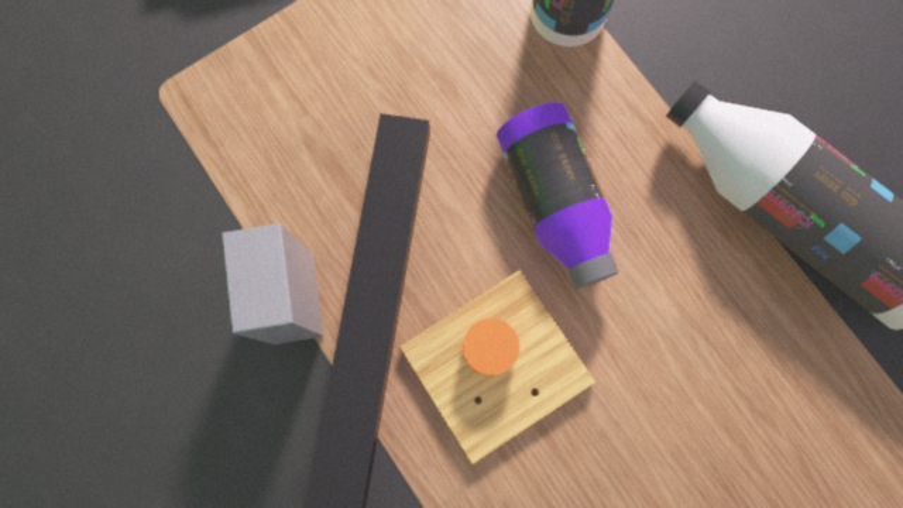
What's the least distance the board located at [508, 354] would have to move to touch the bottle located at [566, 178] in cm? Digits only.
2.1
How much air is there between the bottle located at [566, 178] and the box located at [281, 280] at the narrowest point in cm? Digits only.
14.5
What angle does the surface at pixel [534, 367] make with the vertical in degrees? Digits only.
90
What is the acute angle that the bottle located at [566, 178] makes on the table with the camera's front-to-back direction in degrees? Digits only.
18
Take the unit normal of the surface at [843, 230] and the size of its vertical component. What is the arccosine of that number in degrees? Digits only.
35
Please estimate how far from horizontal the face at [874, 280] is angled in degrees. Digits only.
57
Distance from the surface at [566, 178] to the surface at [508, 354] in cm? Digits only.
11.6
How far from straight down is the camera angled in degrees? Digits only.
12
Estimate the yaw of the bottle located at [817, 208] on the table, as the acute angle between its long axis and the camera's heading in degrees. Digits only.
47
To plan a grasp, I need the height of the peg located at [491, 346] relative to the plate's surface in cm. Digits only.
2.3
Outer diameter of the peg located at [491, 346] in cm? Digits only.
3.5
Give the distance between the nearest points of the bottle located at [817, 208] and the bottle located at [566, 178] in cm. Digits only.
6.1
